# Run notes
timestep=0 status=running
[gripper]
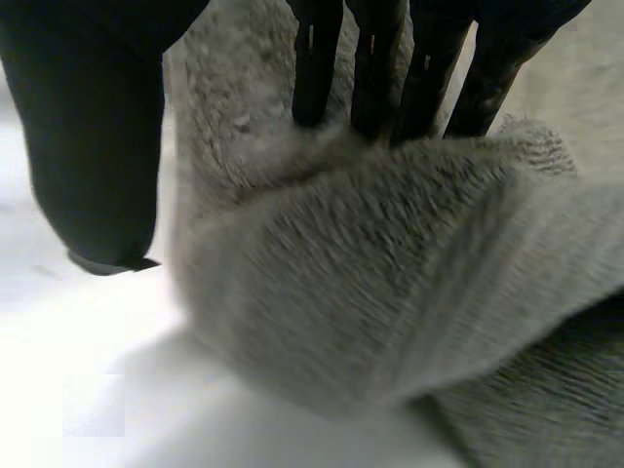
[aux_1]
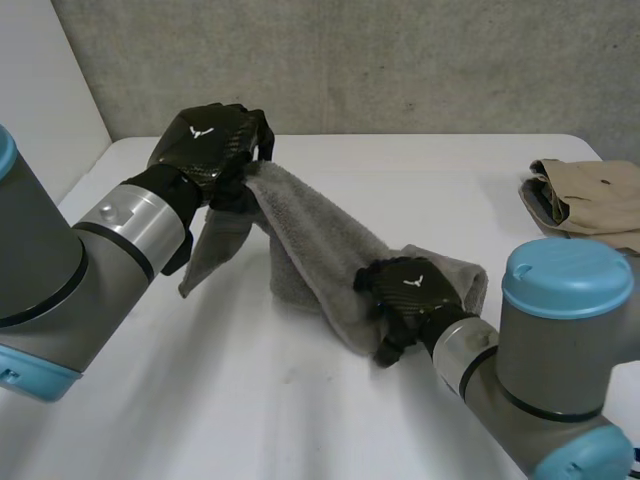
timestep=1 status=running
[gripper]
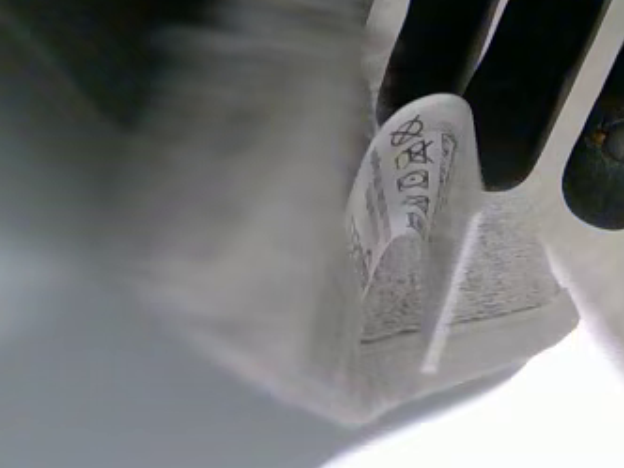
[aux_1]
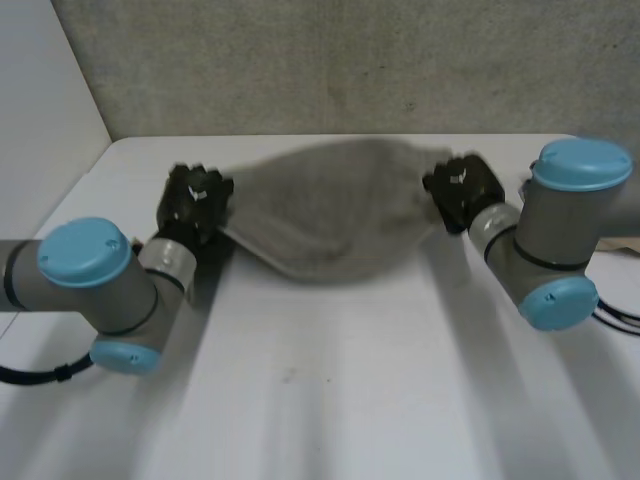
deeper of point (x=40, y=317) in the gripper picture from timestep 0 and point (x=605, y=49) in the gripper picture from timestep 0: Point (x=605, y=49) in the gripper picture from timestep 0
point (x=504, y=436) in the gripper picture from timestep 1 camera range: 33.9 cm
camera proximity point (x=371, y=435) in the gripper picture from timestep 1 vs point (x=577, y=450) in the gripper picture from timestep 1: Point (x=371, y=435) in the gripper picture from timestep 1
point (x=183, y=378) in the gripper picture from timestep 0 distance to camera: 14.4 cm
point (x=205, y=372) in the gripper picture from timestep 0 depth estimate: 14.8 cm
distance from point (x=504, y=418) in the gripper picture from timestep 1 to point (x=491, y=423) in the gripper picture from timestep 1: 1.6 cm
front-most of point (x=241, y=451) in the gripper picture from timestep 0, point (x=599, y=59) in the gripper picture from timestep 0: Point (x=241, y=451) in the gripper picture from timestep 0
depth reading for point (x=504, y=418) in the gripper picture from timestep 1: 35.1 cm
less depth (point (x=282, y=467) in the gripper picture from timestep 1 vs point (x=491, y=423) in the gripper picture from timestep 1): Point (x=282, y=467) in the gripper picture from timestep 1
